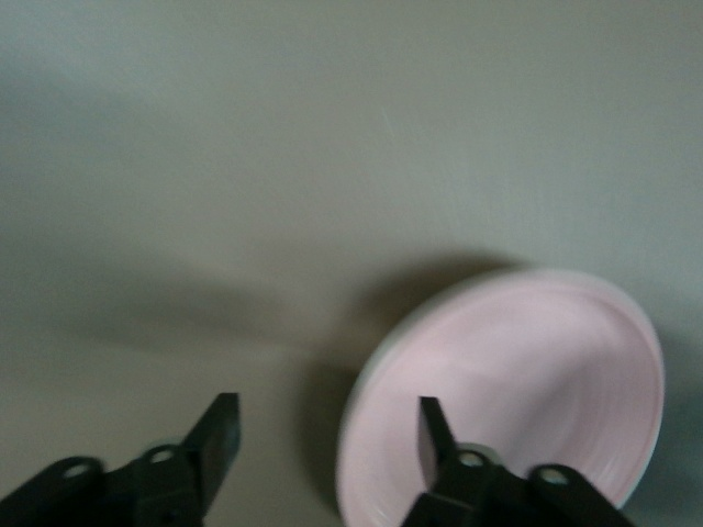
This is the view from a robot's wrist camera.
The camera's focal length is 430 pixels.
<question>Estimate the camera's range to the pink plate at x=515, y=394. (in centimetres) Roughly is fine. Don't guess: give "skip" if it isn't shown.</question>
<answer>about 24 cm</answer>
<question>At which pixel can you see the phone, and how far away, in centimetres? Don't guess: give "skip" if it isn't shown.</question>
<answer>skip</answer>
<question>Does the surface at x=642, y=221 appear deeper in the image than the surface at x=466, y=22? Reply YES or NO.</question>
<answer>YES</answer>
